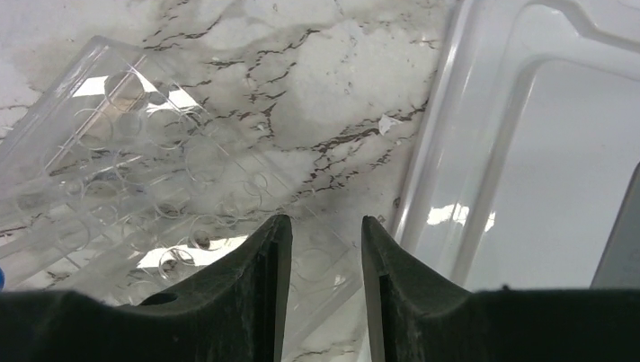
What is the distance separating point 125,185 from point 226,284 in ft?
0.402

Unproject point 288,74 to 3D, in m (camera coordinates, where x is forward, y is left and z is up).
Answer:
(0.171, 0.013, 0.047)

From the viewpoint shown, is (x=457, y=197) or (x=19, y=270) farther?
(x=19, y=270)

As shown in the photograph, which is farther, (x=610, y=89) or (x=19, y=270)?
(x=19, y=270)

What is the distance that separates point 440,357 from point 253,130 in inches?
5.70

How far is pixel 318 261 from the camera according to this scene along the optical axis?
18.8cm

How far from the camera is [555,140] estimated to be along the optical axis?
16.2 centimetres

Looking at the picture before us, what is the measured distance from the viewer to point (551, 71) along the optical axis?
0.158 m

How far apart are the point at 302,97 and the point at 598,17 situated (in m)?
0.127

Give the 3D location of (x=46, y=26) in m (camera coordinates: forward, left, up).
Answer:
(0.170, 0.117, 0.066)

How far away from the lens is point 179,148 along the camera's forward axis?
17.9 centimetres

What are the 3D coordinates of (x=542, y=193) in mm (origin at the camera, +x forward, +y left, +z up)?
(166, -98, -6)

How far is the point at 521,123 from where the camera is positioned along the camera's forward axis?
0.162 metres

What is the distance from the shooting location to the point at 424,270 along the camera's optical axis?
0.091 meters

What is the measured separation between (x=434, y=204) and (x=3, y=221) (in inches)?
7.82

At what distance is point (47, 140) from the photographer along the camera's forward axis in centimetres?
18.0

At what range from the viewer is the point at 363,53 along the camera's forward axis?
169mm

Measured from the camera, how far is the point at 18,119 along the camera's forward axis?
0.178m

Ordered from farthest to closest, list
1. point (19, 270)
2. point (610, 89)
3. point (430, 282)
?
point (19, 270) > point (610, 89) > point (430, 282)

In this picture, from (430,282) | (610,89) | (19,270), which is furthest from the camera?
(19,270)

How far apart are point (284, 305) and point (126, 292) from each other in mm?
102

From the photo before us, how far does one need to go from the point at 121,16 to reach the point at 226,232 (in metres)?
0.104
